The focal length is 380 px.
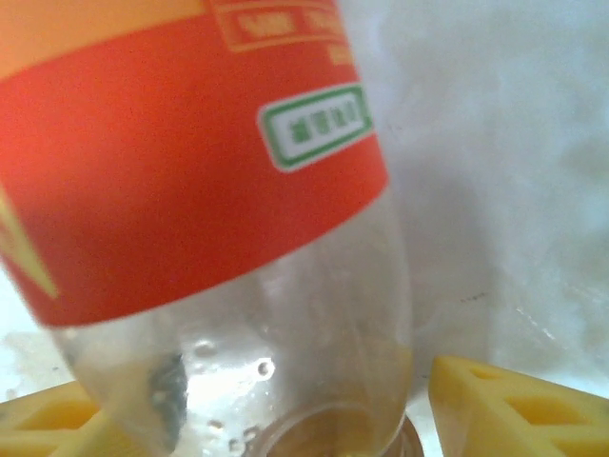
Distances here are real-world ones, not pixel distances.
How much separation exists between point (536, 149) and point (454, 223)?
0.97 inches

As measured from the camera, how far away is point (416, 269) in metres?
0.093

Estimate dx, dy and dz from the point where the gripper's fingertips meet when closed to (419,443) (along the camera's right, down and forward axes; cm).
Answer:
(2.9, 2.0, 0.4)

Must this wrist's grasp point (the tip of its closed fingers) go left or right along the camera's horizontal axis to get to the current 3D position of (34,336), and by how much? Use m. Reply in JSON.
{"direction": "left", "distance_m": 0.077}

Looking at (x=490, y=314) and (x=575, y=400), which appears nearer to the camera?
(x=575, y=400)

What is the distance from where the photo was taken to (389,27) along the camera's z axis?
83 mm

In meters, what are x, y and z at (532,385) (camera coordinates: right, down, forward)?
(0.045, 0.030, 0.073)

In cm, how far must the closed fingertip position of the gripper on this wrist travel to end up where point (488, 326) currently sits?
4.8

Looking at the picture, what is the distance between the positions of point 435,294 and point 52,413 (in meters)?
0.085

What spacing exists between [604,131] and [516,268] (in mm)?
36

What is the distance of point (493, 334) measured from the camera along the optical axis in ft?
0.314

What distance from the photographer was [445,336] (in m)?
0.097

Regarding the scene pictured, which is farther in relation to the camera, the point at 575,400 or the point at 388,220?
the point at 388,220

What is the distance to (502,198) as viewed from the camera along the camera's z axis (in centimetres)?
8.9

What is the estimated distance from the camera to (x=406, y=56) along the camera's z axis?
0.275ft

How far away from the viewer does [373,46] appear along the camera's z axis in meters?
0.084

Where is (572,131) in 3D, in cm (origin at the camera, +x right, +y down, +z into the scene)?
(6.1, -2.3, 8.5)

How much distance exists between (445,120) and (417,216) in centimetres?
2.3

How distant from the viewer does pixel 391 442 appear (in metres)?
0.084

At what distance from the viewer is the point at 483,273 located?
9.3 centimetres

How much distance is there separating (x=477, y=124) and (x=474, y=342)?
0.179ft

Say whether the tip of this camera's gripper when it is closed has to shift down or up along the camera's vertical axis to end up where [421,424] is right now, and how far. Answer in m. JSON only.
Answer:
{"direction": "down", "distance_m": 0.017}

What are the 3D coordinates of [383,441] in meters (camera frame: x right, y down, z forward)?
(0.017, 0.045, 0.081)

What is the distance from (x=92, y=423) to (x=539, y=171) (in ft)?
0.341
